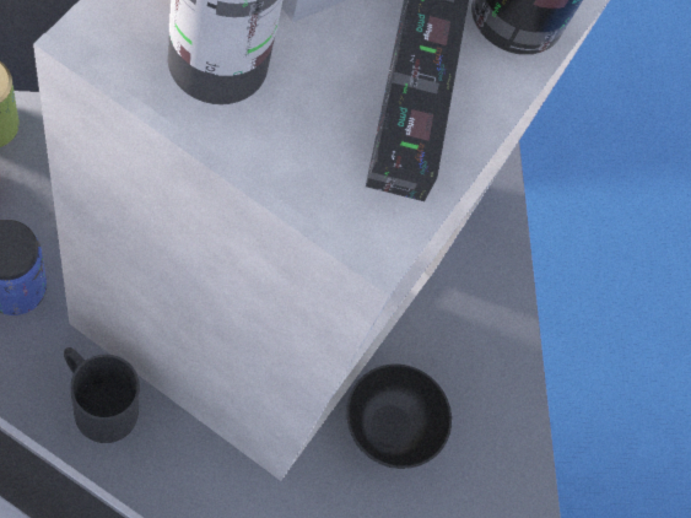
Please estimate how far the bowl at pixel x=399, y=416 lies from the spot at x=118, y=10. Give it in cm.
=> 70.7 cm
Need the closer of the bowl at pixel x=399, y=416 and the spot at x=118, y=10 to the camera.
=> The spot at x=118, y=10
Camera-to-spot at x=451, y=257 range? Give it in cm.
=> 151.0 cm
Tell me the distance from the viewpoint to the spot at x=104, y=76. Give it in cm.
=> 83.6 cm
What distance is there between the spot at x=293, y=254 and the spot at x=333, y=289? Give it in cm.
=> 3.9 cm
